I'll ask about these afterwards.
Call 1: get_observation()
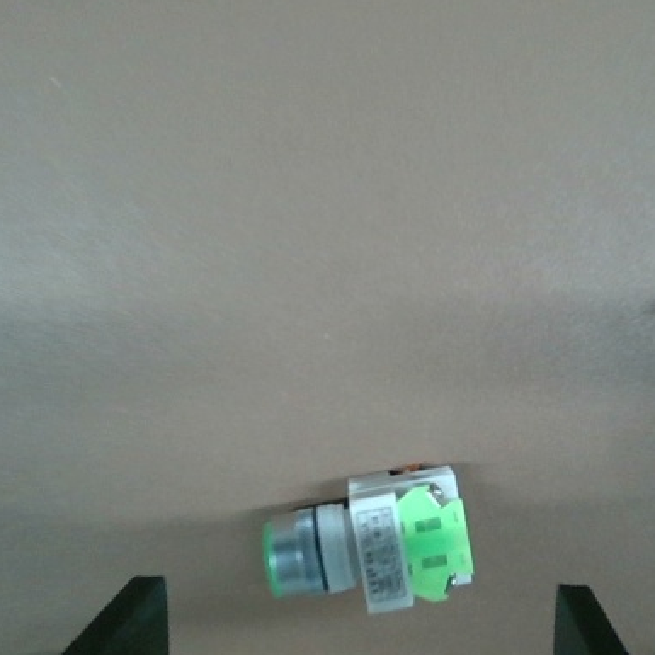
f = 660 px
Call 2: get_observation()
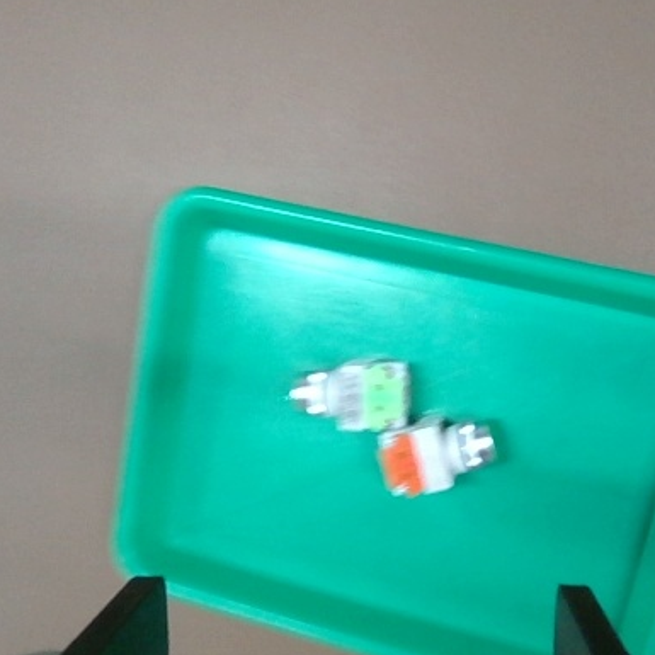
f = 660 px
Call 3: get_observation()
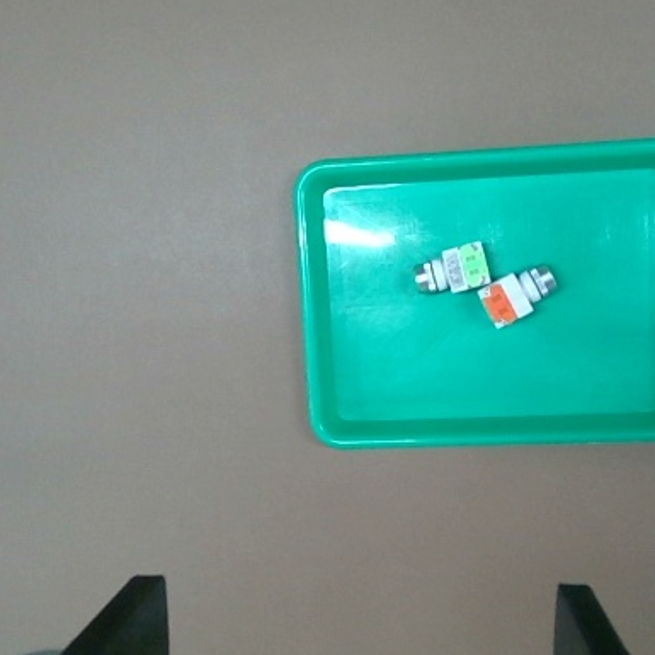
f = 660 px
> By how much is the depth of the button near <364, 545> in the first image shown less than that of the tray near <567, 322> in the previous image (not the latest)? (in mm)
173 mm
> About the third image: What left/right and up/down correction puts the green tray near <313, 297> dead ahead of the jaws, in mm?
left 69 mm, up 92 mm
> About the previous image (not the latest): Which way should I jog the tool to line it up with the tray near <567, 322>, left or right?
right
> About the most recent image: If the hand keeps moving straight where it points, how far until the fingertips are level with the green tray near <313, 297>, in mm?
about 428 mm
